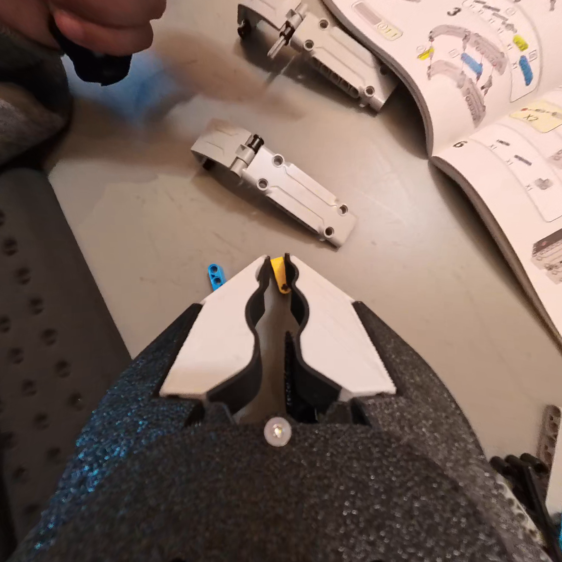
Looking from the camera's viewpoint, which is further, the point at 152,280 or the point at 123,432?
the point at 152,280

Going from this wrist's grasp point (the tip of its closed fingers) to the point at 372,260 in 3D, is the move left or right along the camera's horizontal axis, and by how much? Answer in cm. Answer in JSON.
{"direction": "right", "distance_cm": 5.9}

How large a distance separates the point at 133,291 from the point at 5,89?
14.0cm

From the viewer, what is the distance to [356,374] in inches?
2.66

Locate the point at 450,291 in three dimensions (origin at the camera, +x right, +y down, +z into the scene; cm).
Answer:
(10.4, 0.6, 14.5)

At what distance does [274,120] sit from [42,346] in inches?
8.20

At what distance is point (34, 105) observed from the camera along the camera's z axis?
153 millimetres

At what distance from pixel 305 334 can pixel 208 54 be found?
21.8 centimetres

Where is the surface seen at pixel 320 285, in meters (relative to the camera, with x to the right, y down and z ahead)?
(0.018, 0.002, 0.105)

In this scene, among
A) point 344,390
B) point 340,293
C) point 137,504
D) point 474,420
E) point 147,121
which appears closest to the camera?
point 137,504

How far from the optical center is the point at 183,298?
15.9cm

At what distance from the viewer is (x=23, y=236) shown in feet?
0.498

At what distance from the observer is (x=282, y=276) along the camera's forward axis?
148 mm

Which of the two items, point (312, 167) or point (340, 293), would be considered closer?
point (340, 293)

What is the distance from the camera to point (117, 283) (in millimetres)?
164

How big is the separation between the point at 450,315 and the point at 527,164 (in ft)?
0.315

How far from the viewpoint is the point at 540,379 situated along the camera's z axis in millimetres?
135

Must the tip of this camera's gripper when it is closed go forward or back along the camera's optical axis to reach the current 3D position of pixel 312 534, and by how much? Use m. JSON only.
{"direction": "back", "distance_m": 0.114}

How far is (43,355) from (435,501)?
0.648 ft

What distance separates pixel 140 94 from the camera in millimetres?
177

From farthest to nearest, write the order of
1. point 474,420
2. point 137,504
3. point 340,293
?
point 474,420 → point 340,293 → point 137,504

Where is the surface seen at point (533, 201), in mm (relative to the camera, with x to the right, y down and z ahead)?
(142, -45, 133)

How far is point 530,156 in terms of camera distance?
0.134m

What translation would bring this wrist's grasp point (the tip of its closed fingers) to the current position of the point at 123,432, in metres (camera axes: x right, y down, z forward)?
(-0.036, 0.050, -0.097)

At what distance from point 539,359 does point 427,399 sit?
0.134 metres

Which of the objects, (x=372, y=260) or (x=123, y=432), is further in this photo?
(x=372, y=260)

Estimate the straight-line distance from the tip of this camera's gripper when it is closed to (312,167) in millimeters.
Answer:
66
